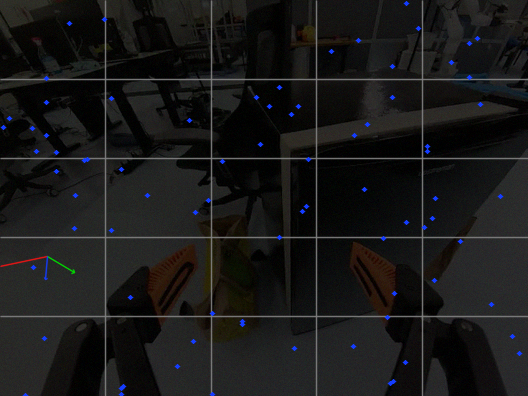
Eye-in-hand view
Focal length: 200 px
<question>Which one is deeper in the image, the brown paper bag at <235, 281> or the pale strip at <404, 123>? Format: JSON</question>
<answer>{"result": "brown paper bag"}</answer>
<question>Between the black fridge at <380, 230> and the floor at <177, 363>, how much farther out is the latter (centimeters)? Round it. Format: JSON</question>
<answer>{"result_cm": 35}</answer>
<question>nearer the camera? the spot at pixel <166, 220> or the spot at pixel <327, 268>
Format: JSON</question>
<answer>{"result": "spot at pixel <327, 268>"}</answer>
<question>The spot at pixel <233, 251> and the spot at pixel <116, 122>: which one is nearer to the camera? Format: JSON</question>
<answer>{"result": "spot at pixel <233, 251>"}</answer>
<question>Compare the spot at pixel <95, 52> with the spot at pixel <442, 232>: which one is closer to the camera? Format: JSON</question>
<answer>{"result": "spot at pixel <442, 232>"}</answer>
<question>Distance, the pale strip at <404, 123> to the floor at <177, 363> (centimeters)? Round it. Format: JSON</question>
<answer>{"result_cm": 103}</answer>
